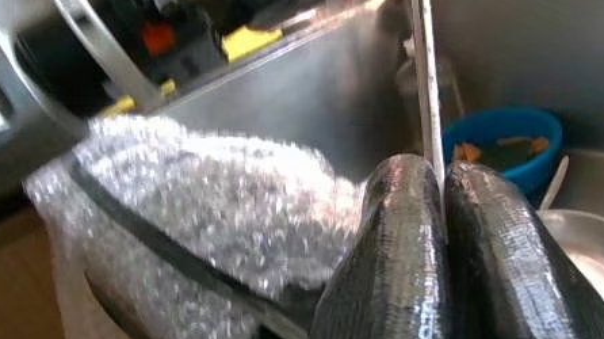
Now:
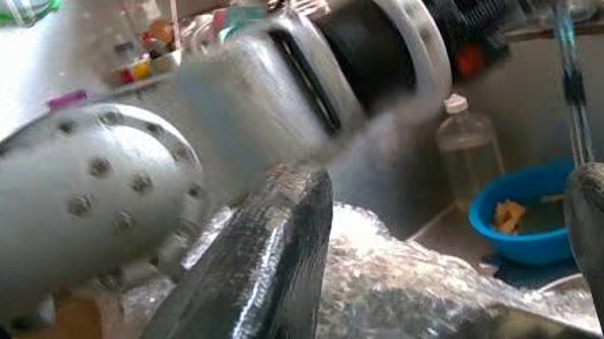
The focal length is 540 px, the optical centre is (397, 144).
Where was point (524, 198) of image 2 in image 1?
[482, 140]
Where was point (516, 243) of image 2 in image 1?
hidden
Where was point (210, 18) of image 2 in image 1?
out of view
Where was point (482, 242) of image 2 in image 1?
hidden
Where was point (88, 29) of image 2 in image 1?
out of view
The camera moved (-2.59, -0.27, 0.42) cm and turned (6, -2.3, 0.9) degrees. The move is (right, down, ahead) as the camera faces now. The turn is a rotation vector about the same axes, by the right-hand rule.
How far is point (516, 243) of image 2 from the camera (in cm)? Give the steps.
In image 1: hidden, so can't triangulate
Estimated depth ≈ 58.8 cm
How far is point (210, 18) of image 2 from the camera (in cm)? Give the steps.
In image 1: out of view, so can't triangulate
Estimated depth ≈ 91.2 cm
